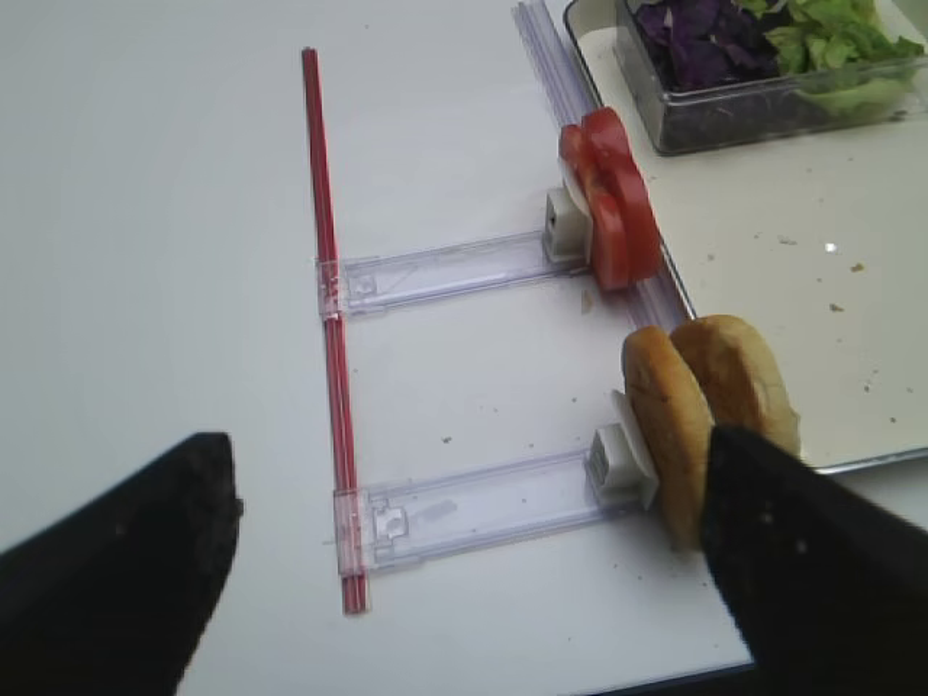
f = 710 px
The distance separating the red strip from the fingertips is 26.9 centimetres.
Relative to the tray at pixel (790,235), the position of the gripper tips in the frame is lower.
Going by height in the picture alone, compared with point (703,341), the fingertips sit lower.
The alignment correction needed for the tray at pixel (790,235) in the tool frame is 18.6 centimetres right and 3.6 centimetres down.
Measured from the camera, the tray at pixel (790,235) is 40.4 centimetres away.
